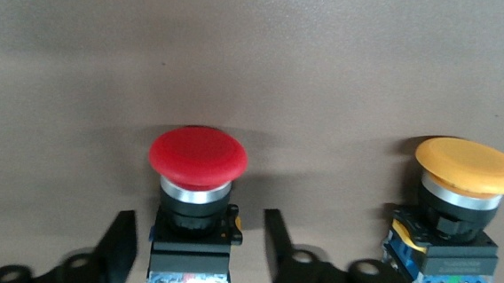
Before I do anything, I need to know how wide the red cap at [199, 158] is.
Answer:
About 3.8 centimetres across.
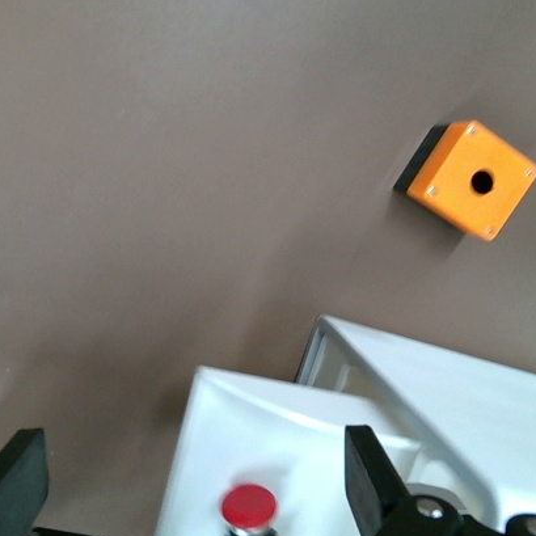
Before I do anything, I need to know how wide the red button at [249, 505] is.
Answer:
About 3.2 centimetres across.
